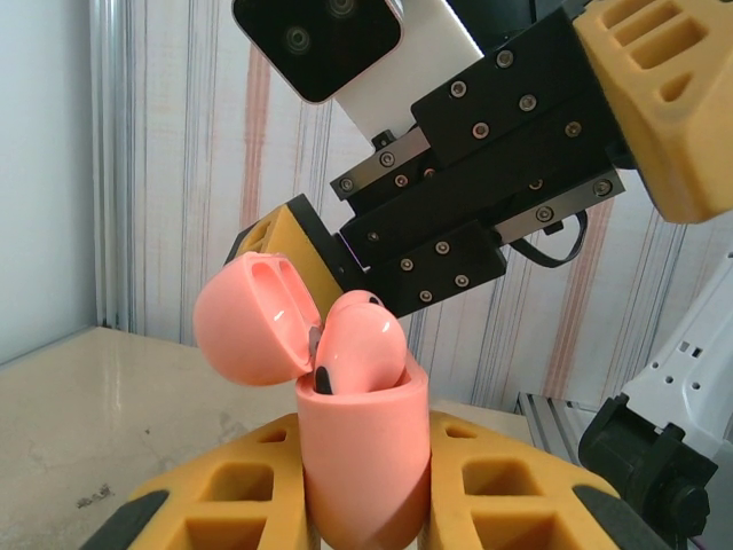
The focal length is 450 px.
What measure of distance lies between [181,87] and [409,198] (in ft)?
2.24

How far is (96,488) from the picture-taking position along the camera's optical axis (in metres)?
0.42

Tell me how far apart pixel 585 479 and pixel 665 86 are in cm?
6.4

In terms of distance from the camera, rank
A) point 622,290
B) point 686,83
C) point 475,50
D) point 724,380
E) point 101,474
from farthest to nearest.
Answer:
1. point 622,290
2. point 101,474
3. point 724,380
4. point 475,50
5. point 686,83

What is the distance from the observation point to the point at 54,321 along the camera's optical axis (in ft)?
2.54

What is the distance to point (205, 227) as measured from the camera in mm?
754

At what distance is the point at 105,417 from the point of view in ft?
1.72

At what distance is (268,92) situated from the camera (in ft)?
2.26

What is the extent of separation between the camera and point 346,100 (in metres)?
0.16

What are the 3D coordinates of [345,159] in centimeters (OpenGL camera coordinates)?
(-2.6, 17.3, -68.9)

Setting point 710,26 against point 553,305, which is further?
point 553,305

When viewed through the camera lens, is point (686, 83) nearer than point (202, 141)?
Yes

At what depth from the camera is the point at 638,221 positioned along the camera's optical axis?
0.63m

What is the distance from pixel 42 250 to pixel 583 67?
2.761 ft

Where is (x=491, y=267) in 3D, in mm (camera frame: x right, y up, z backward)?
(47, 2, -162)

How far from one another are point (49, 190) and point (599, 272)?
871mm

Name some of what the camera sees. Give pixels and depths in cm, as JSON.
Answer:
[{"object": "pink charging case", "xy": [367, 457], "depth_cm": 6.3}]

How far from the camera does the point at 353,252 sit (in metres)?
0.18
